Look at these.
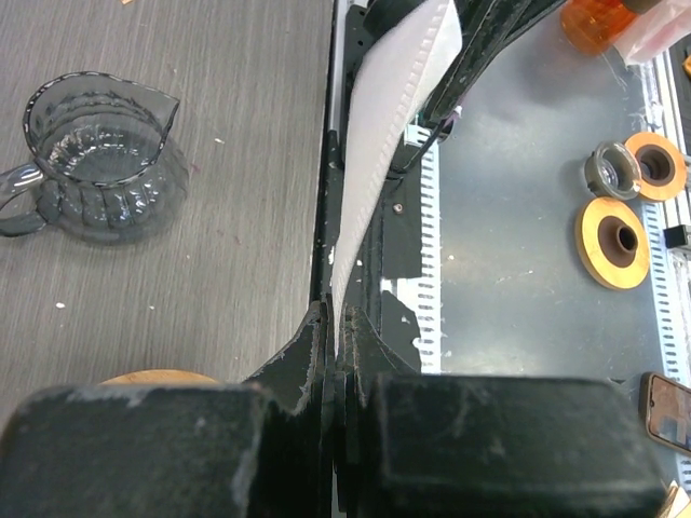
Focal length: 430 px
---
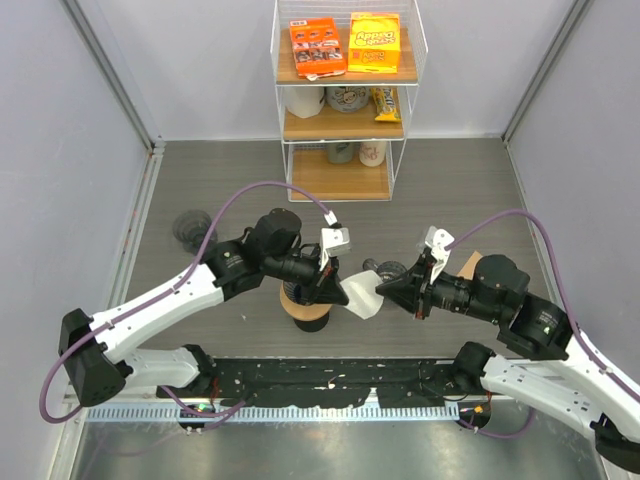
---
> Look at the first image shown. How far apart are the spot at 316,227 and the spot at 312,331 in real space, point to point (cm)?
30.4 cm
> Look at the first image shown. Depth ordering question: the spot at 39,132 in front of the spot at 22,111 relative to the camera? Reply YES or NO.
YES
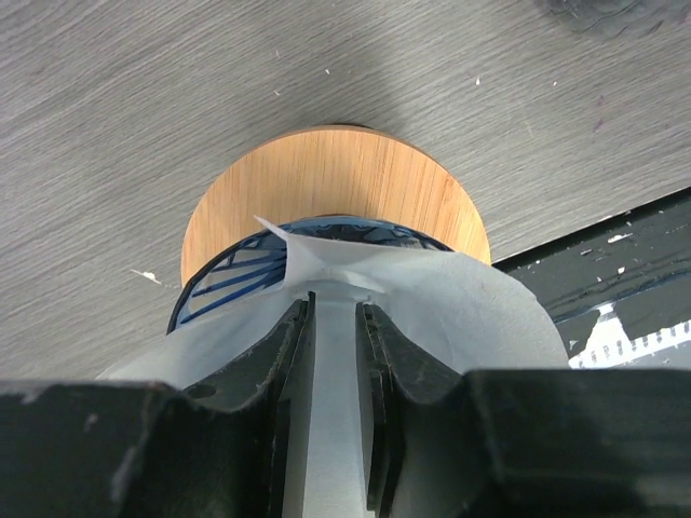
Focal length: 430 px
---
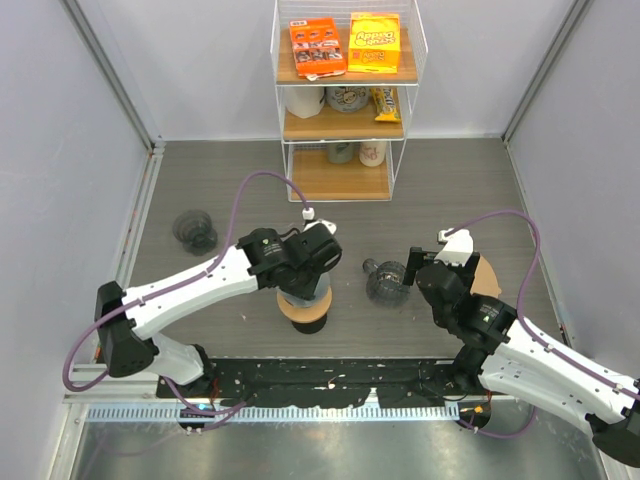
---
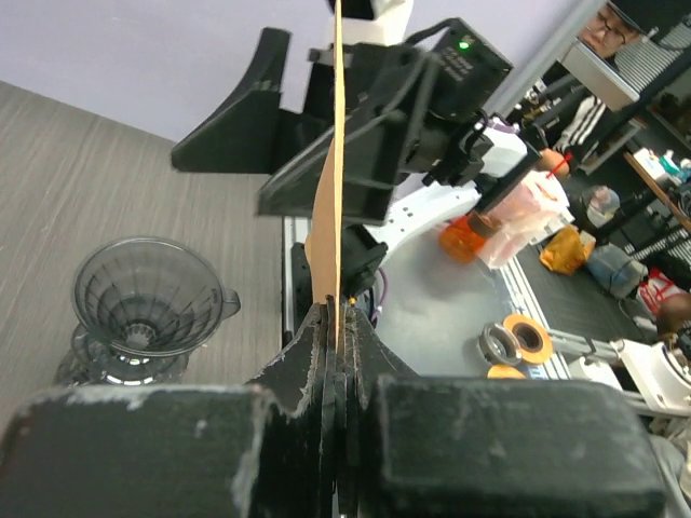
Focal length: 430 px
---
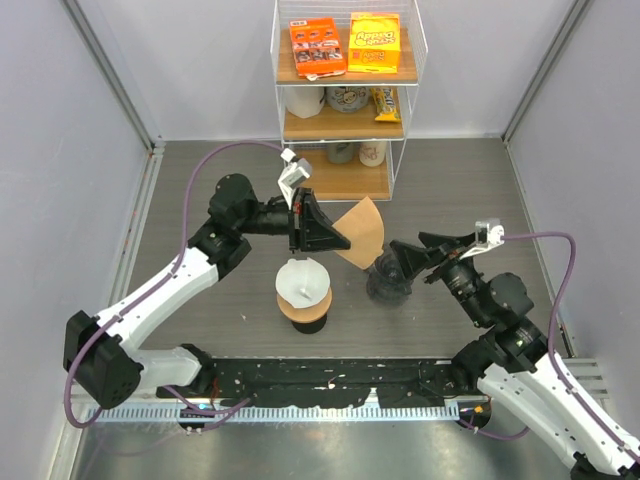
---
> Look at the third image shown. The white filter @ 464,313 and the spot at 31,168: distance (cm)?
30.3 cm
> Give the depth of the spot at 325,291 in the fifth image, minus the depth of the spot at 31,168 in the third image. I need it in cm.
-14.3 cm
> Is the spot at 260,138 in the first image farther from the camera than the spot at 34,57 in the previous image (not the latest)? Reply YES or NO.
NO
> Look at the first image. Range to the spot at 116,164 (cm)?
34.2 cm
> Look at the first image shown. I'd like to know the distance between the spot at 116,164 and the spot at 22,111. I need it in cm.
7.7 cm
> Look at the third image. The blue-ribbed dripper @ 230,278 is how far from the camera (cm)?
14.9 cm
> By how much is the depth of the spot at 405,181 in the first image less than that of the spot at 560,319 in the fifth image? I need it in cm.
213.4 cm
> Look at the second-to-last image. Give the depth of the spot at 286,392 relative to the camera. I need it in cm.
7.0 cm
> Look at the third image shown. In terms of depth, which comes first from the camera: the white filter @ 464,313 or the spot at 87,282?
The white filter @ 464,313
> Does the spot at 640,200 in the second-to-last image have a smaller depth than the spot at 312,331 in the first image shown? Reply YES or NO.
NO
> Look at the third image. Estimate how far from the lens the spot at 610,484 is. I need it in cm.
3.0 cm
